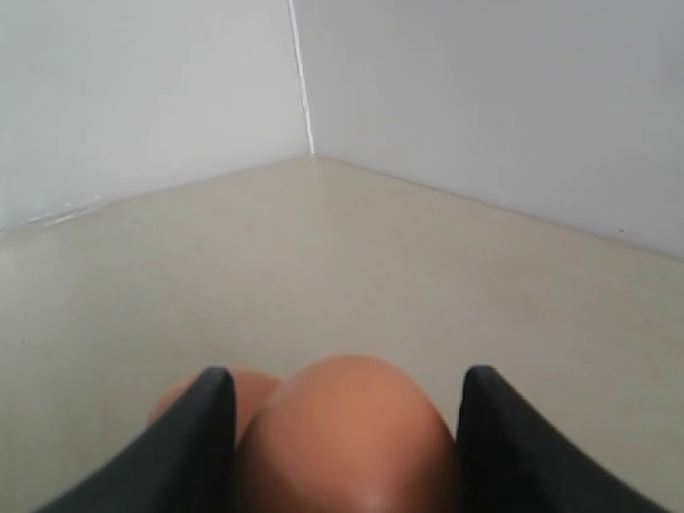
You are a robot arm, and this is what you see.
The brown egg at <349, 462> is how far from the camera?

0.093m

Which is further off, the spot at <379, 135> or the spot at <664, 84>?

The spot at <379, 135>

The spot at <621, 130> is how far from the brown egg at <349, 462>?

0.314m

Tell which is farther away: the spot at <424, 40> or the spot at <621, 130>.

The spot at <424, 40>

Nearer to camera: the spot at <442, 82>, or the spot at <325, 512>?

The spot at <325, 512>

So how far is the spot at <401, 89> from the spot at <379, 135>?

0.061m

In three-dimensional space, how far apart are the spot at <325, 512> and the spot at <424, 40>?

0.440m

